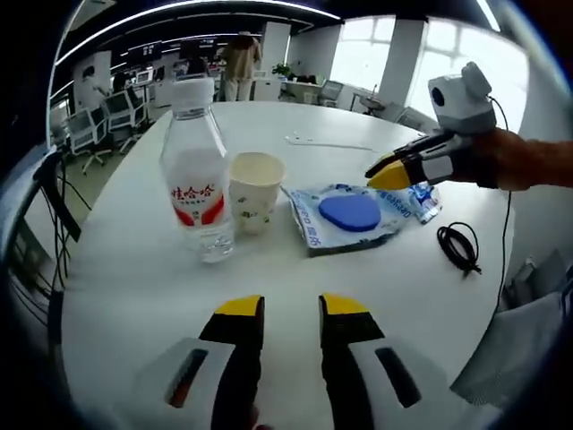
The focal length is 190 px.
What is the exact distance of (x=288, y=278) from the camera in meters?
0.191

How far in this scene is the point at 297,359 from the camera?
129 millimetres

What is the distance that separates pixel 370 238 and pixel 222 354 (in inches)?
8.76

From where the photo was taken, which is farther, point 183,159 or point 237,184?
point 237,184

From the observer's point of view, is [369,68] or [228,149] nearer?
[228,149]

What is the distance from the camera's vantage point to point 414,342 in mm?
140

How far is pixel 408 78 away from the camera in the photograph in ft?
6.138

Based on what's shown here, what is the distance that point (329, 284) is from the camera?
19.2cm

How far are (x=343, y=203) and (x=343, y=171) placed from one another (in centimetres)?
13.1

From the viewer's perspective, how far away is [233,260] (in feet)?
0.642

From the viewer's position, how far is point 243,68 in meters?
1.807

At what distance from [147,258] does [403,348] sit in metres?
0.247

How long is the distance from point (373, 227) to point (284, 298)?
6.52 inches

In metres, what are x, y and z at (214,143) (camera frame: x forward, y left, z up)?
(0.117, 0.054, 0.048)

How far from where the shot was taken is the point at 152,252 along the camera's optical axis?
0.178 metres

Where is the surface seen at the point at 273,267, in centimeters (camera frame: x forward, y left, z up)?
(19.8, 2.1, -5.8)

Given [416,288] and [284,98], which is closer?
[416,288]
